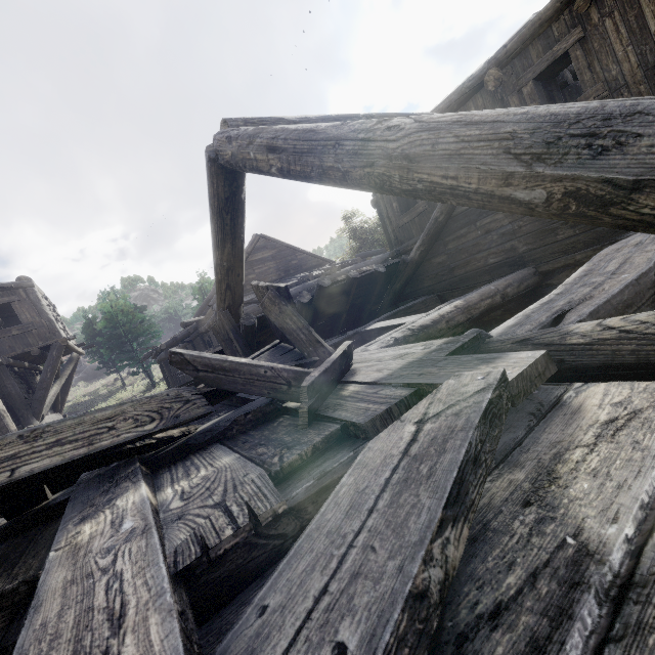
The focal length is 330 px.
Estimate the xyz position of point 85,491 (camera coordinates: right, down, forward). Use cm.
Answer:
(-134, 91, 181)

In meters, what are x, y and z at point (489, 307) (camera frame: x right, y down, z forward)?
(2.45, -0.30, 4.95)

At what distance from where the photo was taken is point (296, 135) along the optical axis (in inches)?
97.0

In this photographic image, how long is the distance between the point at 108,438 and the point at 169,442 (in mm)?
545

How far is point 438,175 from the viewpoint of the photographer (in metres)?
1.59

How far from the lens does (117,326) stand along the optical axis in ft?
98.8

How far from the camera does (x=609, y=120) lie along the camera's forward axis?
3.65 ft

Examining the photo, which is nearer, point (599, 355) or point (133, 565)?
point (133, 565)

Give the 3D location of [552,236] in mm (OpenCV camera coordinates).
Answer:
(3757, -1515, 5477)

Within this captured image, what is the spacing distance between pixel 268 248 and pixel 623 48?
52.5ft

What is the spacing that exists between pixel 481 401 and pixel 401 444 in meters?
0.28

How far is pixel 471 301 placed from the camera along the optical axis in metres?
4.81

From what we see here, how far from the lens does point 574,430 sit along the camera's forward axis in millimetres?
1164

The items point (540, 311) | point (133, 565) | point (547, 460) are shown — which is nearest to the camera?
point (133, 565)

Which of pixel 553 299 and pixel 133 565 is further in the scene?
pixel 553 299

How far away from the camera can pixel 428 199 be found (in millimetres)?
1796

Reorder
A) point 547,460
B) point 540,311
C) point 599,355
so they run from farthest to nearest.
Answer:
point 540,311 > point 599,355 > point 547,460

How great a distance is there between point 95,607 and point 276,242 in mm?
19758

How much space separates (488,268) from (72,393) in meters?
62.2

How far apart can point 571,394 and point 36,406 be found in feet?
56.9

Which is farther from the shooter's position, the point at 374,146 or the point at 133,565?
the point at 374,146

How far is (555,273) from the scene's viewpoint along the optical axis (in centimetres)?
553

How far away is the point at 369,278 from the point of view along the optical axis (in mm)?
7816
